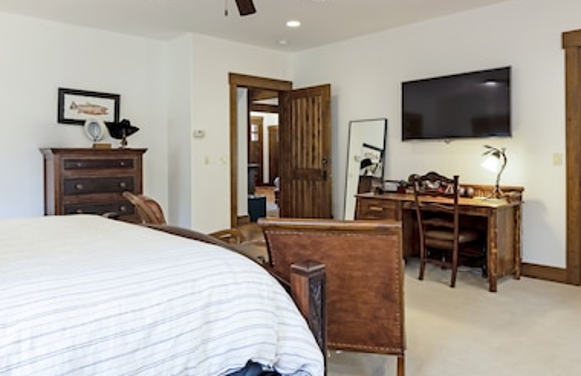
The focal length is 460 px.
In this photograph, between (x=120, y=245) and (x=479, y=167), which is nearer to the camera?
(x=120, y=245)

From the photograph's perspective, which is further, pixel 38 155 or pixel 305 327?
pixel 38 155

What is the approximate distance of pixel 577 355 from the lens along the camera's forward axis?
2738 mm

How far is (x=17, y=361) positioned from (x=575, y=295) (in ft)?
13.3

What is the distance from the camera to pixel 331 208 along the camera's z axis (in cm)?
592

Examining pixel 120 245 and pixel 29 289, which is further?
pixel 120 245

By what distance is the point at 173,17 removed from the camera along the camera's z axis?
460 cm

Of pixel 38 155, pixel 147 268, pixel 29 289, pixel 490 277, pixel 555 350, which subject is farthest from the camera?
pixel 38 155

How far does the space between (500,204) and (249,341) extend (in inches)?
129

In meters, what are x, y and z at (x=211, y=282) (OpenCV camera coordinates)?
(-0.26, 0.30, 1.47)

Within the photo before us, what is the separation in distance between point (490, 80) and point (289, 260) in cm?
341

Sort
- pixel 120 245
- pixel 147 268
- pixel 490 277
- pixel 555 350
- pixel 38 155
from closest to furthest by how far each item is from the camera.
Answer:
pixel 147 268 → pixel 120 245 → pixel 555 350 → pixel 490 277 → pixel 38 155

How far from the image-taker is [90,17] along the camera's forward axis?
15.0 ft

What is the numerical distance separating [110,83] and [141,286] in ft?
14.6

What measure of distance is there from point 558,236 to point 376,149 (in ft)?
6.85

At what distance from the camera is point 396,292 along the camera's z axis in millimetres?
2028

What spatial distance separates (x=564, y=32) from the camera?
13.4ft

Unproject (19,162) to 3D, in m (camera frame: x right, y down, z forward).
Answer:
(-2.78, -0.26, 4.54)

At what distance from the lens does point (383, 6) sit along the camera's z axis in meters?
4.44

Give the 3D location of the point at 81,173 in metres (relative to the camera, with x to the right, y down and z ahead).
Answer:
(-2.10, -0.15, 4.49)

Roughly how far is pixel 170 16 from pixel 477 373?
4.07 m

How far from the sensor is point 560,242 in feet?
13.9

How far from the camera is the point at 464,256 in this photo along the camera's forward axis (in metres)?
4.61
